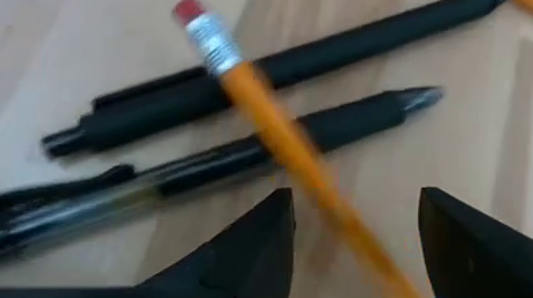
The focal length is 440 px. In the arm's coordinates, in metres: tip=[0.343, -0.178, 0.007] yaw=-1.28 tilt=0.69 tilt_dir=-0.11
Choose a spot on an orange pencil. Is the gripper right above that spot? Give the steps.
Orange pencil: pixel (290, 149)
Where the gripper would land: (347, 212)
Error right in the picture ≈ -0.017 m
Error up in the picture ≈ 0.016 m
Picture right, in the arm's axes = (cos(yaw), sin(yaw)) = (cos(-1.28), sin(-1.28)) = (0.287, -0.958)
Picture up, in the arm's axes = (-sin(yaw), cos(yaw)) = (0.958, 0.287)
Move = error right * picture right + error up * picture up = -0.017 * (0.287, -0.958) + 0.016 * (0.958, 0.287) = (0.010, 0.021) m
New position = tip + move = (0.343, -0.178) + (0.010, 0.021) = (0.353, -0.157) m
Distance to move = sqrt(0.010^2 + 0.021^2) = 0.023 m
Lined up (within 0.02 m)? 0.023 >= 0.02, so no
